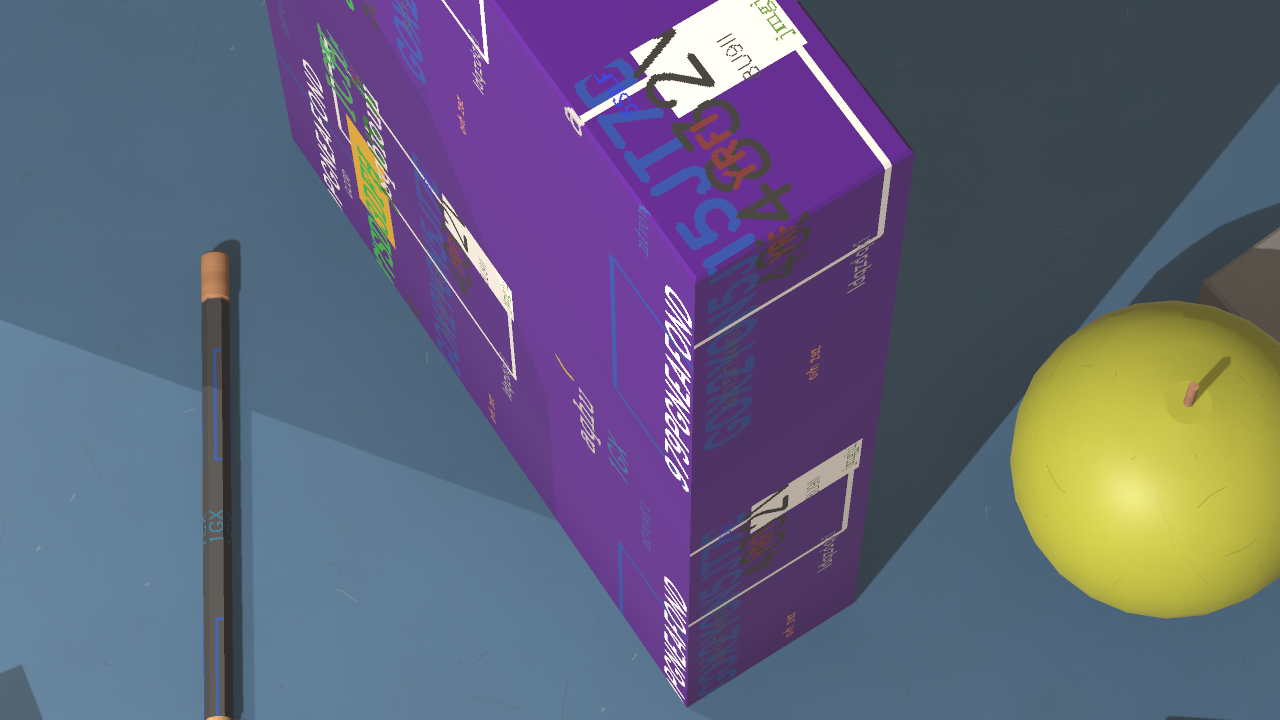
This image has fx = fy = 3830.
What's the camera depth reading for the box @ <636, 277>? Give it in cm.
78.6cm.

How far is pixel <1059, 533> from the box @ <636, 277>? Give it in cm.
20.8cm.

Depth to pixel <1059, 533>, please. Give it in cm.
95.5cm.

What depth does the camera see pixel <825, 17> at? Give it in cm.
106.7cm.

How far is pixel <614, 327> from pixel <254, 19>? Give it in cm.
27.5cm.

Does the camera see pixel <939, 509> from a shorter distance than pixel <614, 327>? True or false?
False.

